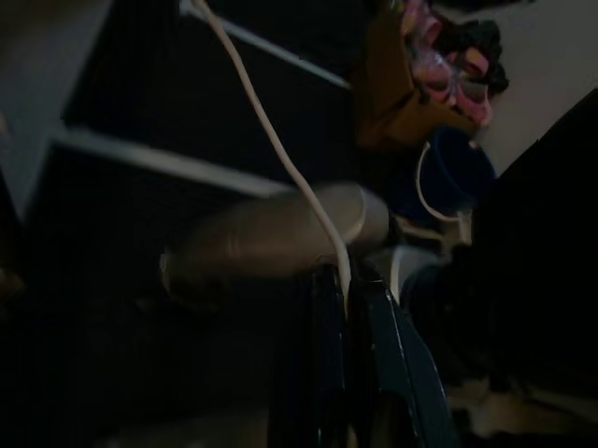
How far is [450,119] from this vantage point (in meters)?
1.212

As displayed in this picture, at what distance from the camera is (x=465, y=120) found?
1219 mm

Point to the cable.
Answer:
(283, 157)

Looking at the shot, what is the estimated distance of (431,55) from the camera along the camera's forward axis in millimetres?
1211

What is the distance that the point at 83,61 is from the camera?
39.37 inches

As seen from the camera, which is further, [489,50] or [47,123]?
[489,50]

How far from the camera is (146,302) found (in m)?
0.853

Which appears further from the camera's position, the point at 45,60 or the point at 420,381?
the point at 45,60

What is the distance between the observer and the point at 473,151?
1258 mm

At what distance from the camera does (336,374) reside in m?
0.069

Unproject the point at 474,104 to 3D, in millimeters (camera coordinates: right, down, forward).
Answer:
(569, -392, 1233)

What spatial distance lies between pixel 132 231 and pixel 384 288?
3.029ft

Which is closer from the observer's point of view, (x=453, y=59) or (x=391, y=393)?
(x=391, y=393)

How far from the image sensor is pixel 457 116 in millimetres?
1202

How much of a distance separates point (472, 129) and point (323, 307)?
1.336m

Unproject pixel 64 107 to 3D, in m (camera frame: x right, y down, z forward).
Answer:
(-0.594, -0.289, 0.935)

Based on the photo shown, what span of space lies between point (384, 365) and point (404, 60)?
1.286 meters

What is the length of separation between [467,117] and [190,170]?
0.887 metres
